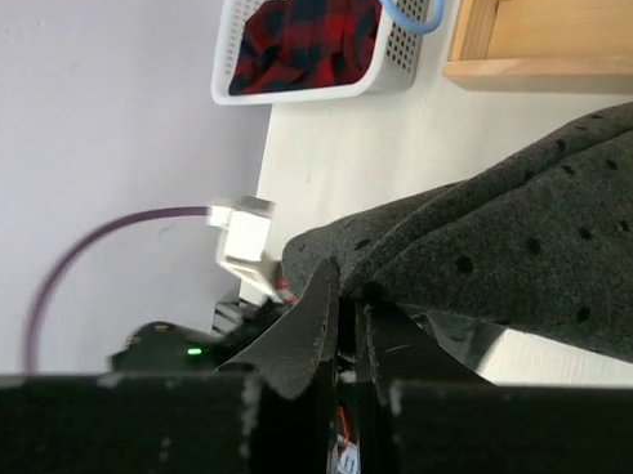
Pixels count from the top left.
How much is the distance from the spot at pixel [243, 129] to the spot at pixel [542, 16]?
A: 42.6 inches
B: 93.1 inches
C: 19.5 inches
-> C
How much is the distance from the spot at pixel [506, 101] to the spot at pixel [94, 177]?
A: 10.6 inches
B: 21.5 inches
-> B
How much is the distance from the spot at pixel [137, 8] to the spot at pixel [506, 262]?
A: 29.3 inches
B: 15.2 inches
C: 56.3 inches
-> A
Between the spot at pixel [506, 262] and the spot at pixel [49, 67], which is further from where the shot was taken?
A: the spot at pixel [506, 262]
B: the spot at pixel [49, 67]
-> B
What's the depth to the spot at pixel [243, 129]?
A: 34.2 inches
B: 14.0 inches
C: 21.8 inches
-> A
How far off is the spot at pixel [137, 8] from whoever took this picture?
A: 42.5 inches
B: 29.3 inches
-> B
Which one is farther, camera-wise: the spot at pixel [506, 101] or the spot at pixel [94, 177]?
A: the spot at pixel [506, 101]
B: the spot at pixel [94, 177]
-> B
